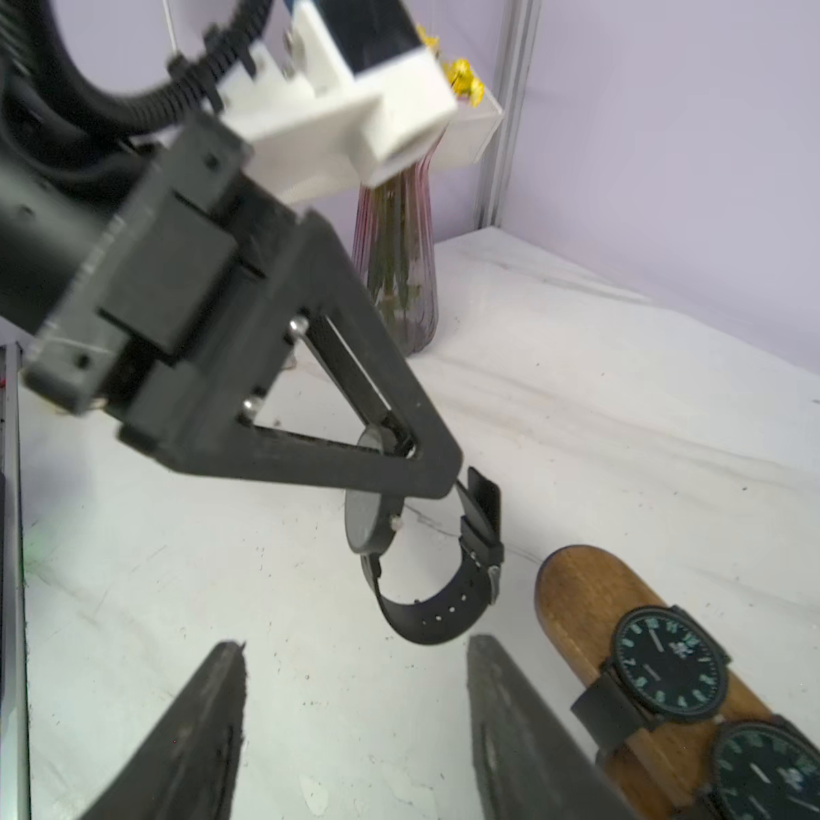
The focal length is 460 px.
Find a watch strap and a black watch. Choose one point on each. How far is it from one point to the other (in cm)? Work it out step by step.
Watch strap: at (607, 713), depth: about 19.3 cm
Black watch: at (662, 678), depth: about 18.7 cm
Offset in the image plane: about 2.5 cm
Depth offset = 19.3 - 18.7 = 0.6 cm
Straight-line distance = sqrt(offset in the image plane^2 + depth offset^2) = sqrt(2.5^2 + 0.6^2) = 2.6 cm
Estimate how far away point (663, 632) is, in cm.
19.7
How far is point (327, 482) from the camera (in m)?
0.12
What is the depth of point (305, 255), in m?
0.11
